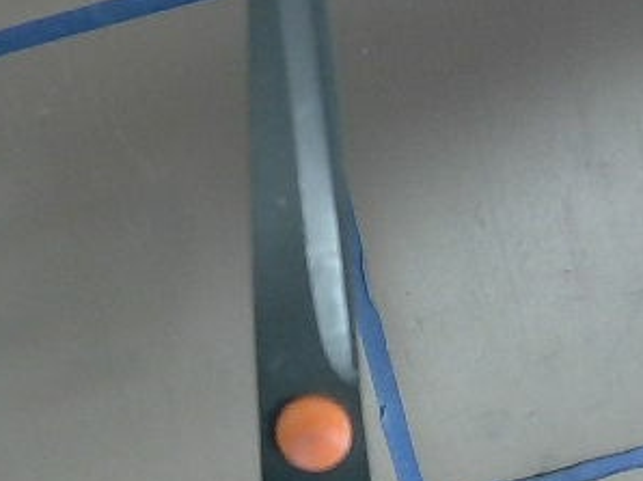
- What is the depth value of point (501, 197)?
(a) 28.4 cm (b) 63.0 cm (c) 93.8 cm (d) 42.3 cm
- d
- Need depth of point (538, 331) from the camera.
(a) 42.9 cm (b) 23.6 cm
- a
- At what distance from the camera does point (104, 266) appear?
(a) 96.4 cm (b) 40.6 cm (c) 62.5 cm
- b
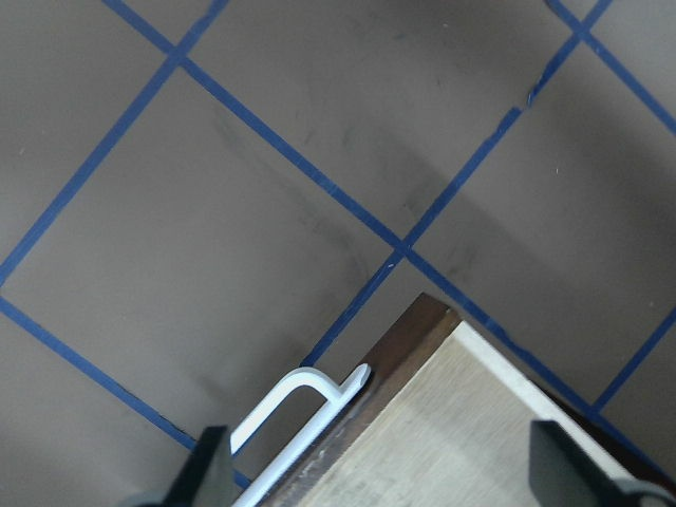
- What is the depth value of point (550, 169)?
(a) 28.9 cm (b) 19.5 cm (c) 42.9 cm (d) 63.7 cm
- c
- Need depth of point (457, 446) from the camera.
(a) 31.1 cm (b) 15.8 cm
- a
- At what distance from the camera does point (31, 137) appear?
(a) 38.4 cm (b) 23.3 cm (c) 63.4 cm
- a
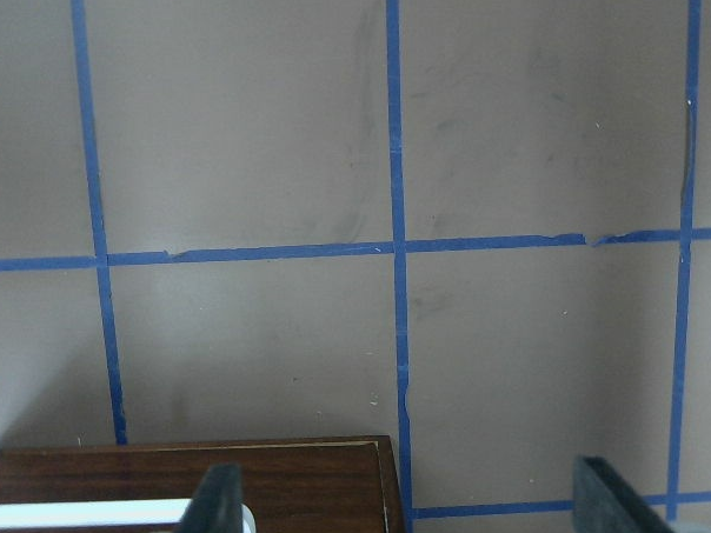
- What is the depth value of point (210, 421)?
(a) 47.4 cm (b) 30.8 cm (c) 13.0 cm (d) 20.0 cm
- a
- Need depth of point (51, 240) from the camera.
(a) 45.2 cm (b) 31.8 cm
- a
- At what distance from the camera does point (453, 178) appear?
(a) 44.4 cm (b) 26.5 cm
- a
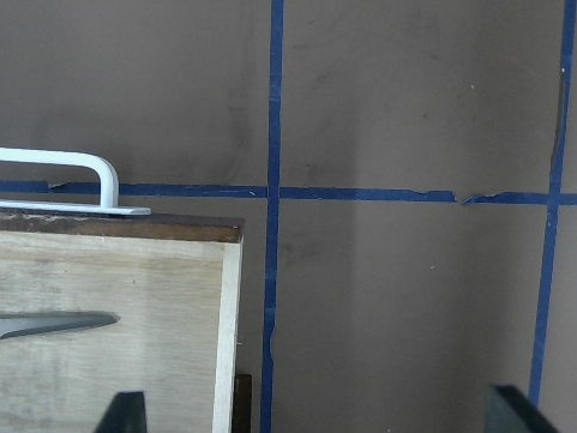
- What is the depth value of point (370, 40)?
(a) 45.3 cm (b) 205.0 cm (c) 74.9 cm (d) 123.9 cm
- a
- Need depth of point (289, 164) from the camera.
(a) 32.3 cm (b) 68.2 cm (c) 99.2 cm (d) 46.9 cm
- d
- At what distance from the camera does point (236, 65) appear?
(a) 45.3 cm (b) 26.9 cm
- a
